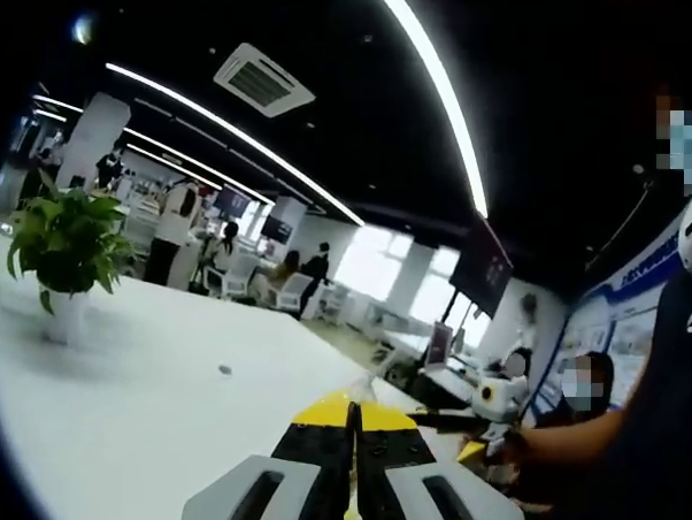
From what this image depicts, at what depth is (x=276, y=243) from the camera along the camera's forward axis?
152.04 inches

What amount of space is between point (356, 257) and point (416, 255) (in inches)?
54.13

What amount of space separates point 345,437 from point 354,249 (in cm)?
558.3

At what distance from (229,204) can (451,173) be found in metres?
2.943

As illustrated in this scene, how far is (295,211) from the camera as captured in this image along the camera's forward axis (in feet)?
20.386

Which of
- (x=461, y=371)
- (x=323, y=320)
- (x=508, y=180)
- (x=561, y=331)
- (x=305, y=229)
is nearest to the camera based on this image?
(x=461, y=371)

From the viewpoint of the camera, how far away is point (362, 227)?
227.55 inches

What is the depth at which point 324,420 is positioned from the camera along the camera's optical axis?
0.076 metres

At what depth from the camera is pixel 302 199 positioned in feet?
20.187

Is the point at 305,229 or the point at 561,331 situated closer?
the point at 561,331

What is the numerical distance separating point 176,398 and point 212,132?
5175mm

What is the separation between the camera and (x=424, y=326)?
4.119 meters

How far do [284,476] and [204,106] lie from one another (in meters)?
4.163

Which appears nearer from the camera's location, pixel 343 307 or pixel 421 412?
pixel 421 412

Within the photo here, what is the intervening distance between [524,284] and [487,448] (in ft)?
14.338

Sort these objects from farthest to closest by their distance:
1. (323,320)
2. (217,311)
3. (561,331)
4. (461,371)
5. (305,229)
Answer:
(305,229) > (323,320) > (561,331) > (461,371) > (217,311)

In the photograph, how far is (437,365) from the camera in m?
1.054

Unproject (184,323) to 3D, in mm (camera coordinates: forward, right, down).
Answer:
(655, -537, 194)

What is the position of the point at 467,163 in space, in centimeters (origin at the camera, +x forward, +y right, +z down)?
(186.3, 106.1, -88.5)

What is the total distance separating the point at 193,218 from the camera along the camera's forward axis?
2263mm

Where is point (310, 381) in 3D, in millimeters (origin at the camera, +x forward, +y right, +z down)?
(712, -117, 388)

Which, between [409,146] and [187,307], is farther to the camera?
[409,146]

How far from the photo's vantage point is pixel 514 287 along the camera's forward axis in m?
3.519
